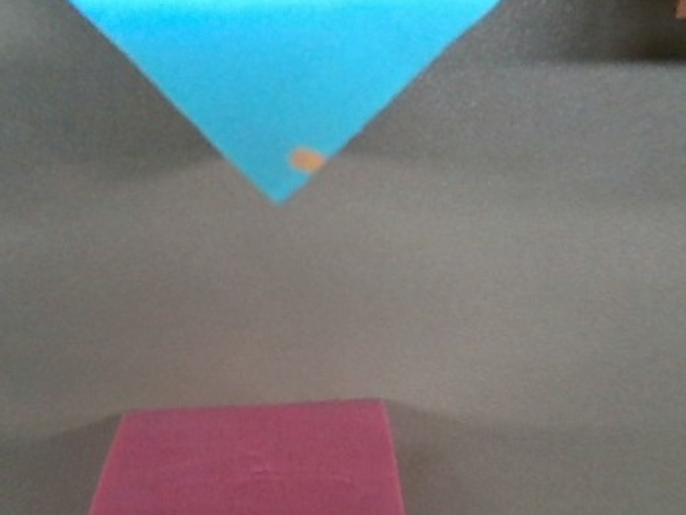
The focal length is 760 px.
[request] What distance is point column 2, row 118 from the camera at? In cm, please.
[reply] about 15 cm
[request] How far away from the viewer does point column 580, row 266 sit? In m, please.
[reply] about 0.17 m
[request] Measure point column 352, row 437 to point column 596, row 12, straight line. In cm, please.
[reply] about 10 cm
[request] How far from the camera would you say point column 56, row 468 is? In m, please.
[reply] about 0.17 m
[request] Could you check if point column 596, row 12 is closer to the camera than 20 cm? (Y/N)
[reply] Y
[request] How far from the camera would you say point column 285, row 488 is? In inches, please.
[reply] about 6 in
